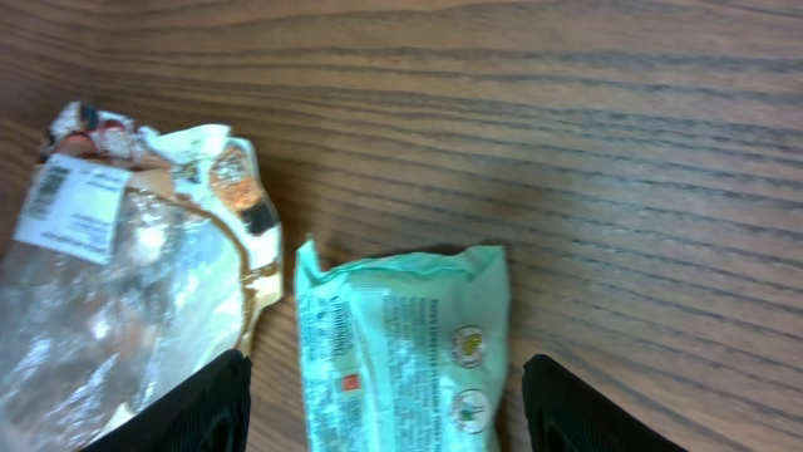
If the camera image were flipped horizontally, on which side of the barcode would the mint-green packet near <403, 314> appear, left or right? left
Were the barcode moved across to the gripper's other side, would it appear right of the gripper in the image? yes
